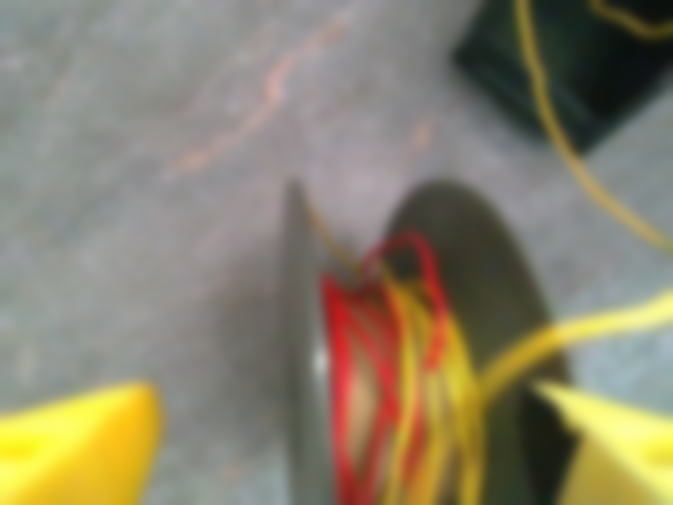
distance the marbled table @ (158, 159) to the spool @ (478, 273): 22 centimetres
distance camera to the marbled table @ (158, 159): 28 centimetres
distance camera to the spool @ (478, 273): 15 centimetres
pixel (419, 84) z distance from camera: 31 centimetres
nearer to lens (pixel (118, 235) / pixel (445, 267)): pixel (445, 267)
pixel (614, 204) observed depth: 33 centimetres
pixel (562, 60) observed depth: 33 centimetres
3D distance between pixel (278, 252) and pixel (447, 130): 16 centimetres
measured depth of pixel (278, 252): 29 centimetres
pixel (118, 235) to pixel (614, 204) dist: 38 centimetres
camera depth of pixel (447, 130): 31 centimetres
